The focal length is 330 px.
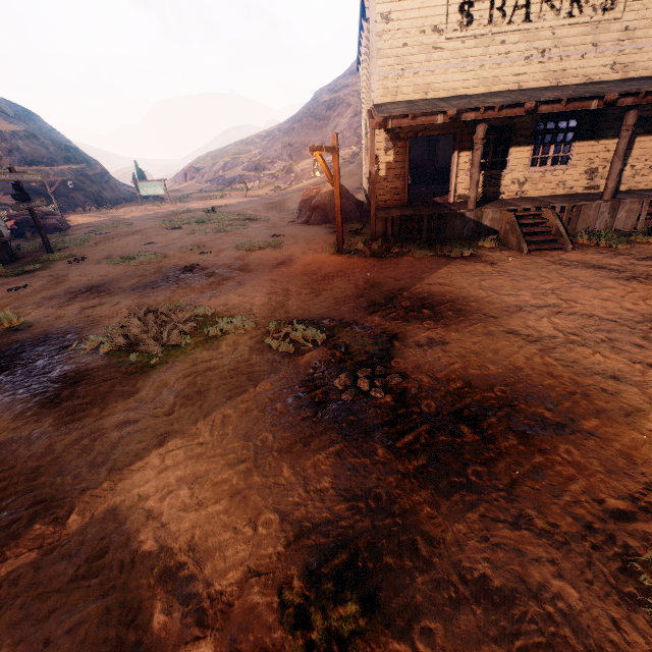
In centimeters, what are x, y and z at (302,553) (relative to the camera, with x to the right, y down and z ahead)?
(-19, 181, 260)

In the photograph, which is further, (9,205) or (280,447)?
(9,205)

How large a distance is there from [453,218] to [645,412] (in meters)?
8.12

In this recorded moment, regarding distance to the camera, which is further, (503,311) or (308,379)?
(503,311)

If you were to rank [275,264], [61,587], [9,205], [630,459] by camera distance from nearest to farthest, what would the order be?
[61,587] < [630,459] < [275,264] < [9,205]

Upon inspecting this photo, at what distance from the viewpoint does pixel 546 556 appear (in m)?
2.43

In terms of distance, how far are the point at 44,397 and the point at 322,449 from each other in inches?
160

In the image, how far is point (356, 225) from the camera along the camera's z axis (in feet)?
46.0

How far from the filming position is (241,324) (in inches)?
247

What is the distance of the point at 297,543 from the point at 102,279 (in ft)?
33.5

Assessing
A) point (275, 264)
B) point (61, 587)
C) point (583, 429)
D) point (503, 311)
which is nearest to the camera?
point (61, 587)

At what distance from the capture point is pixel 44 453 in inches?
145

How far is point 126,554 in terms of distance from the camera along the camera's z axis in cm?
269

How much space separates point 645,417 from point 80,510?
19.2 ft

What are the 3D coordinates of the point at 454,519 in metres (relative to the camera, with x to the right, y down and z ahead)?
(1.08, 1.62, 2.74)

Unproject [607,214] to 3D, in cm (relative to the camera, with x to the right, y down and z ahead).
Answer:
(870, -345, 1007)

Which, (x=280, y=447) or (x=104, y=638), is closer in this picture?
(x=104, y=638)

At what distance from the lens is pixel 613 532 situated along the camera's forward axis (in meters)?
2.54

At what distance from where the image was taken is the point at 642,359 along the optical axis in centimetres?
448

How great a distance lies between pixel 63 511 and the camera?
10.1 feet

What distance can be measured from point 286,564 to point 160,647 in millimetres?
913

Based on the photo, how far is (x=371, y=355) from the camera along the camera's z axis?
510cm

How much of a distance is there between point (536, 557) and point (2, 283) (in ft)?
47.1
